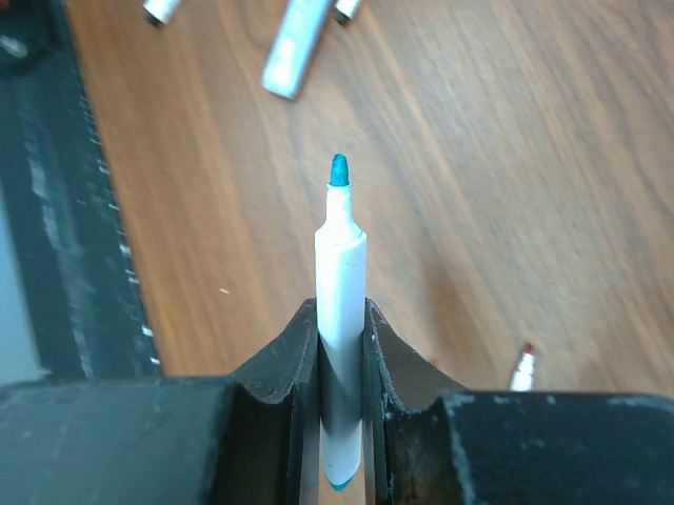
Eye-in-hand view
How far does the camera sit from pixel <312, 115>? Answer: 28.0 centimetres
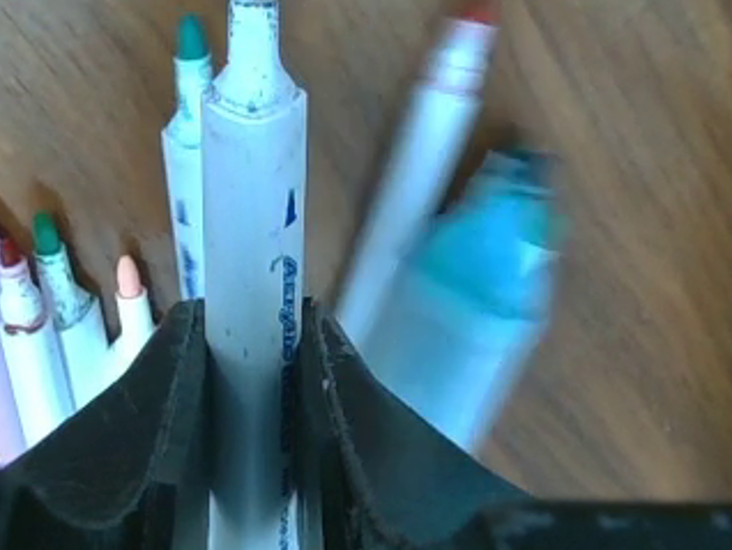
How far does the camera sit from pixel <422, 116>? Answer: 15.3 centimetres
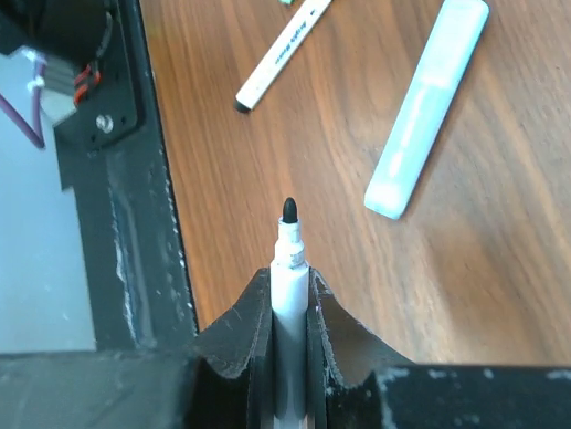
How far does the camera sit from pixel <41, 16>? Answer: 31.5 centimetres
